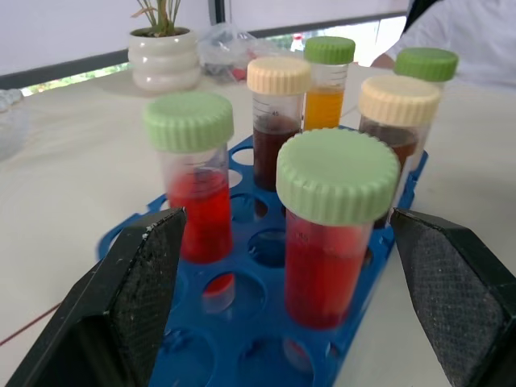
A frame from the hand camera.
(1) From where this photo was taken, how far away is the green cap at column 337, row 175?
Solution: It's 0.088 meters away.
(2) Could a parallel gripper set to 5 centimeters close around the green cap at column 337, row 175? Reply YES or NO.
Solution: YES.
